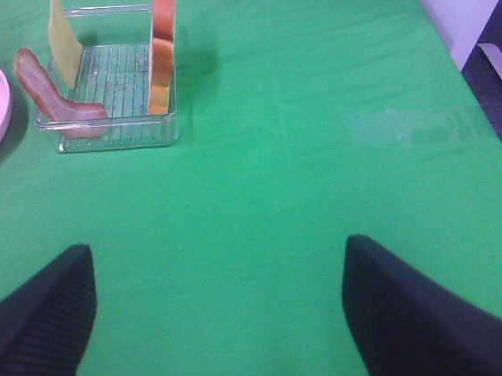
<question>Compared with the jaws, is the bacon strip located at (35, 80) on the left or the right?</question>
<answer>Left.</answer>
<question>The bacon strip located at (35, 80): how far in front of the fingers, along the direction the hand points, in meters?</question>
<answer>About 0.325 m.</answer>
